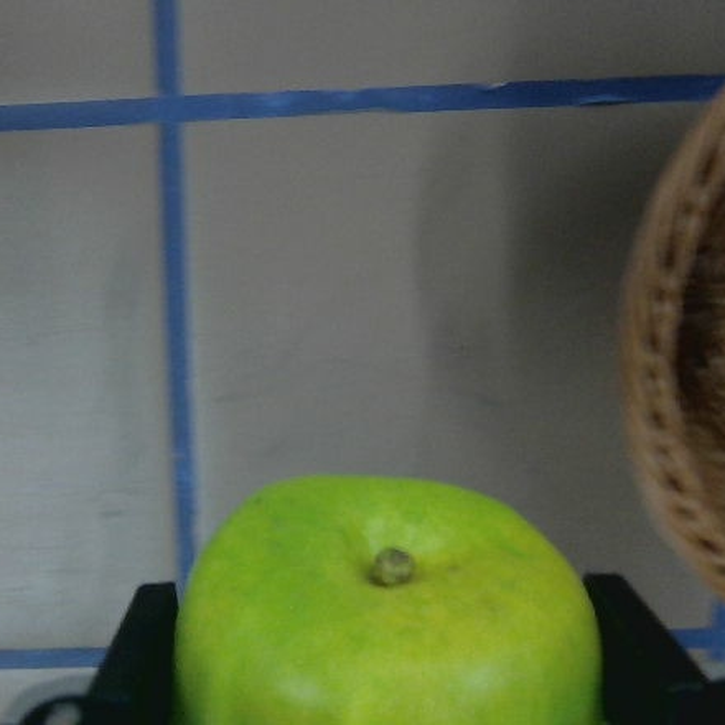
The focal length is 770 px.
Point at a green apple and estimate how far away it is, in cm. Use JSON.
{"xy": [355, 600], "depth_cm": 12.5}
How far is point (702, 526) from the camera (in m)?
0.251
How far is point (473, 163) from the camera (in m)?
0.300
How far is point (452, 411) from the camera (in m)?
0.320
